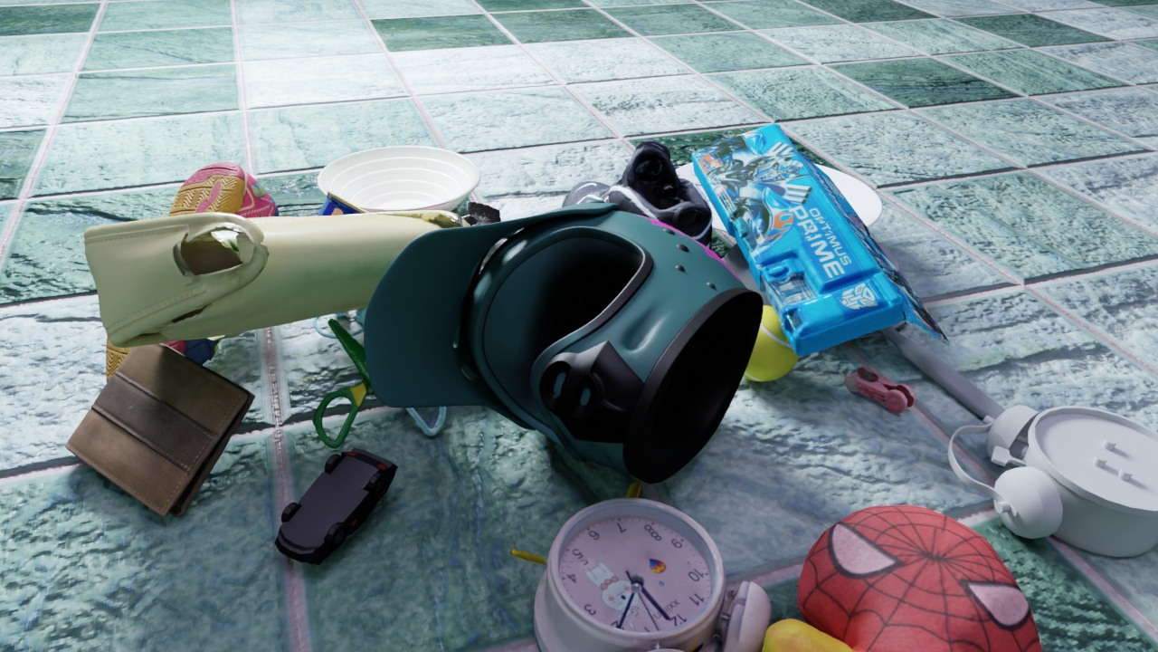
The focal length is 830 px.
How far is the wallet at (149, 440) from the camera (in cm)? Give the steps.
Endpoints: (203, 366), (125, 491)
Actual size ≈ 10.5 cm
Size in the image = √((203 − 125)² + (491 − 366)²) = 147 px
Depth = focal length × actual size ÷ size in the image = 830 × 10.5 ÷ 147 = 59.3 cm
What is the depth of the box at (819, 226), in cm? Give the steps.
Endpoints: (693, 154), (944, 338)
Actual size ≈ 27.4 cm
Size in the image = √((944 − 693)² + (338 − 154)²) = 311 px
Depth = focal length × actual size ÷ size in the image = 830 × 27.4 ÷ 311 = 73.1 cm
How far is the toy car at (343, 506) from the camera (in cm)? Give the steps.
Endpoints: (376, 455), (288, 557)
Actual size ≈ 9.0 cm
Size in the image = √((376 − 288)² + (557 − 455)²) = 135 px
Depth = focal length × actual size ÷ size in the image = 830 × 9.0 ÷ 135 = 55.3 cm
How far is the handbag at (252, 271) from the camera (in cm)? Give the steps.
Endpoints: (90, 268), (464, 225)
Actual size ≈ 27.1 cm
Size in the image = √((464 − 90)² + (268 − 225)²) = 376 px
Depth = focal length × actual size ÷ size in the image = 830 × 27.1 ÷ 376 = 59.8 cm
